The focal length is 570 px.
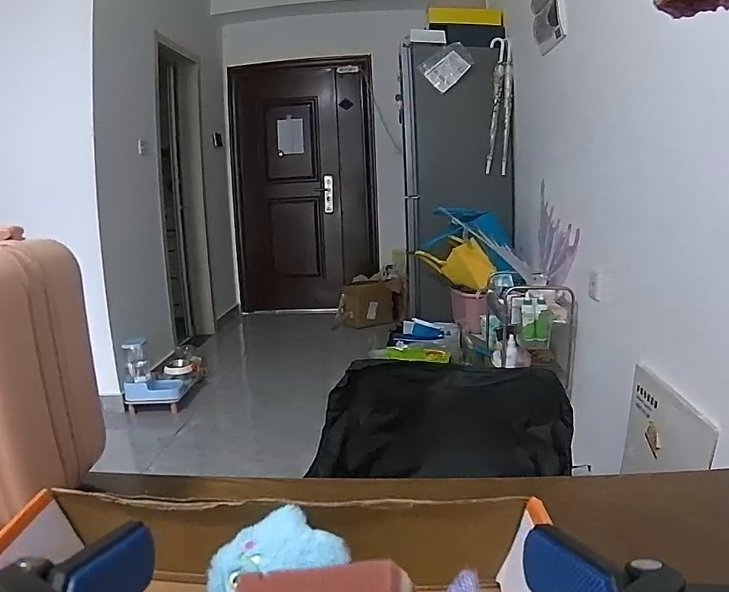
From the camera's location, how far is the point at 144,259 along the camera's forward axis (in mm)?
2991

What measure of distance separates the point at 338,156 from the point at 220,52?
133.6 cm

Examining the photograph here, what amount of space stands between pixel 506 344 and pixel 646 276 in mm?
662

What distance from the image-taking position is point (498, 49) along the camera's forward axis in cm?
265.9

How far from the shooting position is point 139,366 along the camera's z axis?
2739 mm

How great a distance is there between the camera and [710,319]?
97.5cm

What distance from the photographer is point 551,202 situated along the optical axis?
2.142 meters

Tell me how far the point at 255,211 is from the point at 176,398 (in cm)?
225.4

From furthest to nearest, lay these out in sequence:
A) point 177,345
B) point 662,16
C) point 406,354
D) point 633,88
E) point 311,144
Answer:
point 311,144
point 177,345
point 406,354
point 633,88
point 662,16

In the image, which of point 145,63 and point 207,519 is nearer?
point 207,519

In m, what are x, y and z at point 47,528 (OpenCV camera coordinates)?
(-0.208, 0.145, 0.308)

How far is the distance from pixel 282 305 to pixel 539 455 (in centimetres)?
385.0

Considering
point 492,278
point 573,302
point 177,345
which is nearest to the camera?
point 573,302

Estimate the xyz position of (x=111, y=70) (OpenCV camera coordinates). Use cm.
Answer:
(-123.0, -117.9, 250.1)

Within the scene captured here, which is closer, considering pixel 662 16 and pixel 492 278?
pixel 662 16

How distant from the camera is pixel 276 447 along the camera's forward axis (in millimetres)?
2335

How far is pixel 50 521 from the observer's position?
313mm

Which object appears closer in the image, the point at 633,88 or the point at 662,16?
the point at 662,16

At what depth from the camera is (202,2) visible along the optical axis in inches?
151.51

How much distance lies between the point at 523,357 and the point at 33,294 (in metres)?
1.678

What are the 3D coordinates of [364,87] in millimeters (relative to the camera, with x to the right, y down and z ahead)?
(15, -1691, 4382)

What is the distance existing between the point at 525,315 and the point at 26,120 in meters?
2.411

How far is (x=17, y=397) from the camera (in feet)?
1.160
